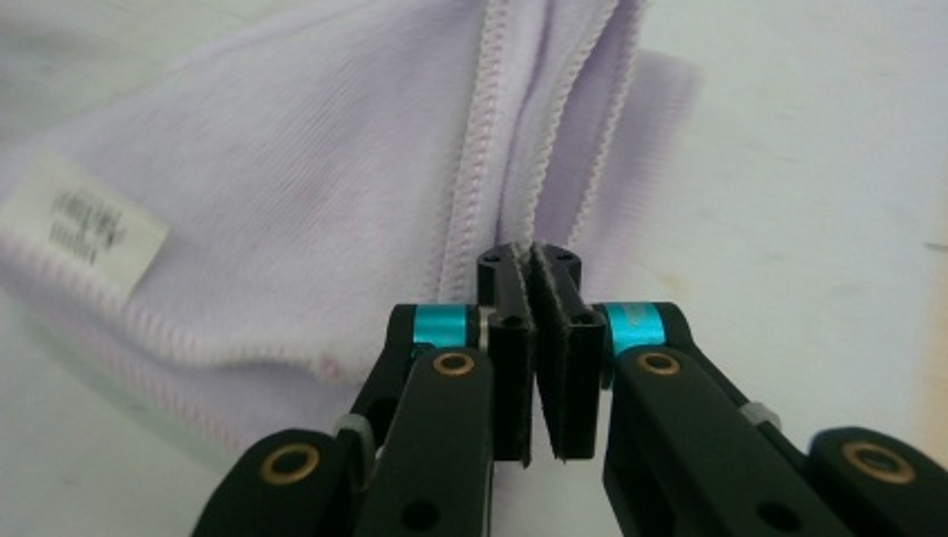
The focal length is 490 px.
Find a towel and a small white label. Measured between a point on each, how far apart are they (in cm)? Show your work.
Towel: at (278, 191), depth ≈ 17.2 cm
Small white label: at (86, 224), depth ≈ 17.0 cm
Difference across the image ≈ 6.8 cm
Depth difference = 17.2 − 17.0 = 0.2 cm
Straight-line distance = √(difference across the image² + depth difference²) = √(6.8² + 0.2²) = 6.8 cm
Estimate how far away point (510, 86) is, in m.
0.151
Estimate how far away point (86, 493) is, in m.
0.132
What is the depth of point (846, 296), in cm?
15.4
